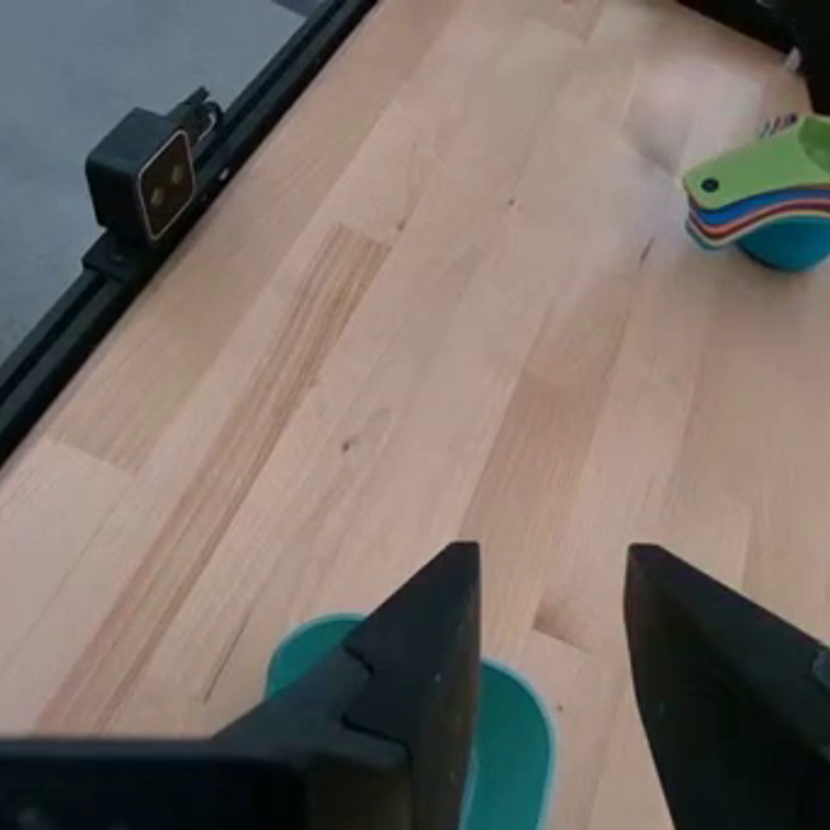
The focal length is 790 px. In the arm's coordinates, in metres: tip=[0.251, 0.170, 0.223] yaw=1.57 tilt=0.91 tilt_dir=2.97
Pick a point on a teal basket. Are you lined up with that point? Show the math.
Teal basket: pixel (514, 731)
Where the gripper would land if lowered vertically: (369, 782)
Error right in the image ~ 0.048 m
Error up in the image ~ 0.014 m
Image right, in the arm's axes = (cos(yaw), sin(yaw)) = (cos(1.57), sin(1.57)) = (0.001, 1.000)
Image up, in the arm's axes = (-sin(yaw), cos(yaw)) = (-1.000, 0.001)
Move = error right * image right + error up * image up = 0.048 * (0.001, 1.000) + 0.014 * (-1.000, 0.001) = (-0.014, 0.048) m
New position = tip + move = (0.251, 0.170) + (-0.014, 0.048) = (0.237, 0.218) m
Distance to move = sqrt((-0.014)**2 + 0.048**2) = 0.050 m
Lined up (within 0.02 m)? 0.050 >= 0.02, so no
